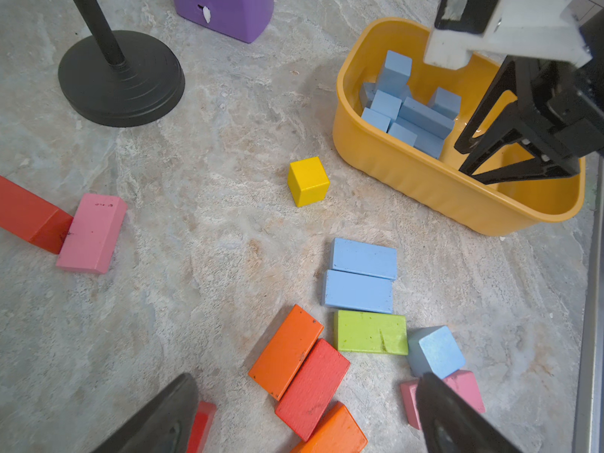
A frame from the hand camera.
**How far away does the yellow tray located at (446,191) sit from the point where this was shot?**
0.225 m

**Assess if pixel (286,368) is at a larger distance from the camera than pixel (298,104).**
no

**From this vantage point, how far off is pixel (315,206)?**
0.247 m

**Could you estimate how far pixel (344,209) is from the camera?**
0.250 m

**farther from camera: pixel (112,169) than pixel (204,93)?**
no

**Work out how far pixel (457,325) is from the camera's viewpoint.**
0.223 m

